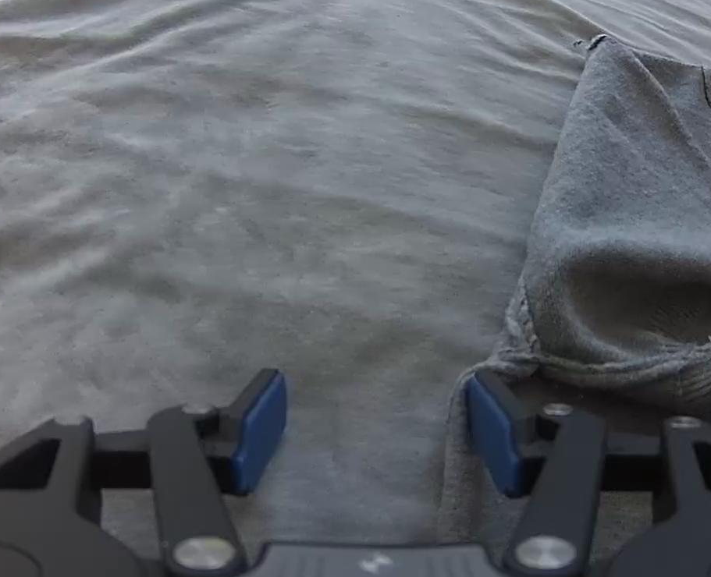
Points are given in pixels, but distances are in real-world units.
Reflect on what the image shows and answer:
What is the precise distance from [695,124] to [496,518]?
243 mm

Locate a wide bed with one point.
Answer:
(225, 24)

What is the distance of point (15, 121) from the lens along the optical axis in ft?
0.70

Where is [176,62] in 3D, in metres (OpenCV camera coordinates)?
(-0.083, -0.103, 0.246)

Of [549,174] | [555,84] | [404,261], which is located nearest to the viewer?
[404,261]

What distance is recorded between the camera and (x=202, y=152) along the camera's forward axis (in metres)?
0.22

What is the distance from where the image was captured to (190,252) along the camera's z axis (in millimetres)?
188

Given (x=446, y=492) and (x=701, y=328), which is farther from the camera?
(x=701, y=328)

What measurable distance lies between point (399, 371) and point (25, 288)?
0.405 ft

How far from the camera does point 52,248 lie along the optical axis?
0.18 meters

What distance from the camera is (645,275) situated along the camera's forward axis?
0.581ft

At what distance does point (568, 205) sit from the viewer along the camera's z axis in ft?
0.67

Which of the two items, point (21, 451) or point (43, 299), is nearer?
point (21, 451)

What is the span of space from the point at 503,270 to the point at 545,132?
87 mm

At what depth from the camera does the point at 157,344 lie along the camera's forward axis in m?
0.17

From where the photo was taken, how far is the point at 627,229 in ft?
0.64

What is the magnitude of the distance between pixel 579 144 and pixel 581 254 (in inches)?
2.91

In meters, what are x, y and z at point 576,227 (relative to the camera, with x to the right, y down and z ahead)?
(0.078, -0.021, 0.196)
